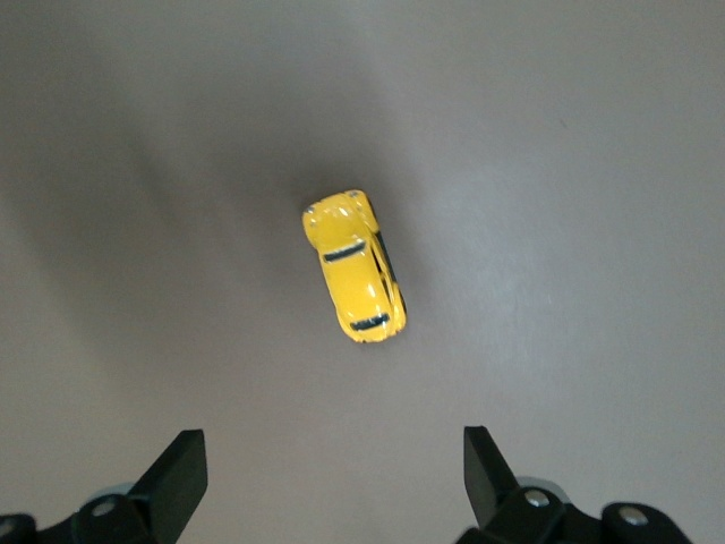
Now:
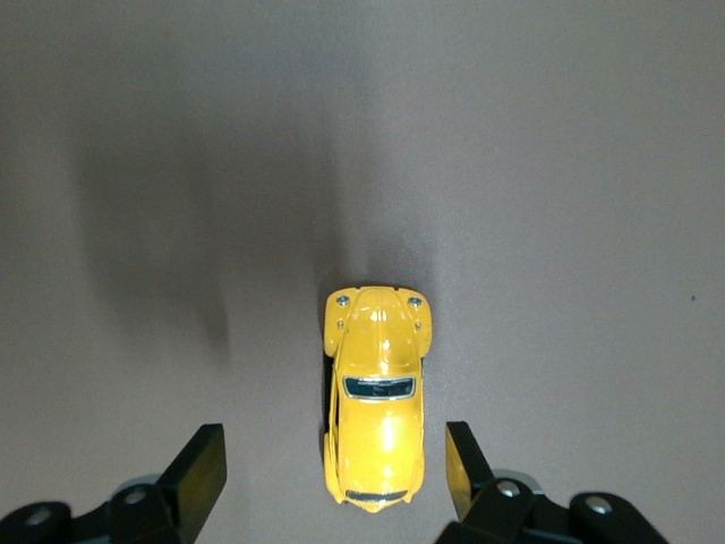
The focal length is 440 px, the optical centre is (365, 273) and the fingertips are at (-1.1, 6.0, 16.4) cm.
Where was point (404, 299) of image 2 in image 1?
[348, 196]
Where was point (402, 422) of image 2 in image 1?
[365, 268]
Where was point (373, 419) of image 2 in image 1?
[346, 272]
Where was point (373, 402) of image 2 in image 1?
[343, 261]
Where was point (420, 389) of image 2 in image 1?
[374, 246]
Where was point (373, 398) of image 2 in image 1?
[342, 259]
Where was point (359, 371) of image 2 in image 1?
[331, 248]
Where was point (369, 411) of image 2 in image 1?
[343, 268]
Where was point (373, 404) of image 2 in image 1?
[343, 262]
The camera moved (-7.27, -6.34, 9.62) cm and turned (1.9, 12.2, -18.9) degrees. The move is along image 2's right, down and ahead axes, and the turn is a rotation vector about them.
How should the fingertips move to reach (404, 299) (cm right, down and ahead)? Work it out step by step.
Match in image 1: (348, 196)
Lens distortion: small
Without the rotation = (348, 196) rotated by (-1.9, -12.2, 18.9) degrees = (278, 192)
Disparity in x = 278 − 404 = -126 px
Pixels from centre = 278 − 365 = -87 px
Depth = (focal length × move right − pixels from centre × move ahead) / disparity = (440 × (-7.27) − (-87) × 9.62) / (-126) = (-3198.8 − (-836.94)) / (-126) = -2361.86 / (-126) = 18.7 cm
Right of the camera = (x − centre x) × depth / focal length = (404 − 365) × 18.7 / 440 = 1.7 cm
Down from the camera = (y − centre y) × depth / focal length = (299 − 273) × 18.7 / 440 = 1.1 cm
Offset = (right, down, depth) − fingertips = (1.7, 1.1, 18.7) − (-1.1, 6.0, 16.4) = (2.8, -4.9, 2.3) cm
Would the fingertips close on that exact spot? no
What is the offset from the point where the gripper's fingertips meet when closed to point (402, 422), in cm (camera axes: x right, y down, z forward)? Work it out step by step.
Match in image 1: (365, 268)
Lens distortion: small
Without the rotation = (365, 268) rotated by (-1.9, -12.2, 18.9) degrees = (271, 267)
Disparity in y = 267 − 422 = -155 px
Pixels from centre = 267 − 273 = -6 px
Depth = (focal length × move down − pixels from centre × move ahead) / disparity = (440 × (-6.34) − (-6) × 9.62) / (-155) = (-2789.6 − (-57.72)) / (-155) = -2731.88 / (-155) = 17.6 cm
Right of the camera = (x − centre x) × depth / focal length = (402 − 365) × 17.6 / 440 = 1.5 cm
Down from the camera = (y − centre y) × depth / focal length = (422 − 273) × 17.6 / 440 = 6.0 cm
Offset = (right, down, depth) − fingertips = (1.5, 6.0, 17.6) − (-1.1, 6.0, 16.4) = (2.6, 0.0, 1.2) cm
Would the fingertips close on that exact spot? maybe
